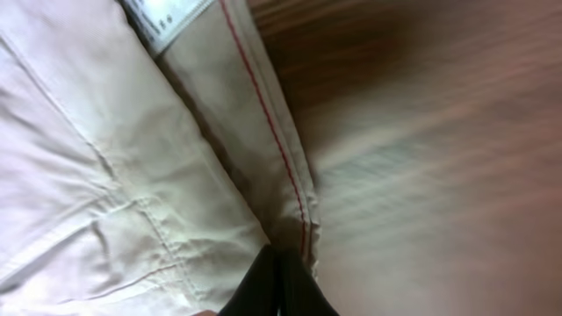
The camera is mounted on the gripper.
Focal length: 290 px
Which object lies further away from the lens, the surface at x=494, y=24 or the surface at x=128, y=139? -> the surface at x=128, y=139
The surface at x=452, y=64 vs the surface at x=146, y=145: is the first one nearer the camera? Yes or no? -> yes
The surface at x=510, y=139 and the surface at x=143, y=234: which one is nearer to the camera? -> the surface at x=510, y=139
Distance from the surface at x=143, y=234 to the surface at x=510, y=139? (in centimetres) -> 15.2 centimetres
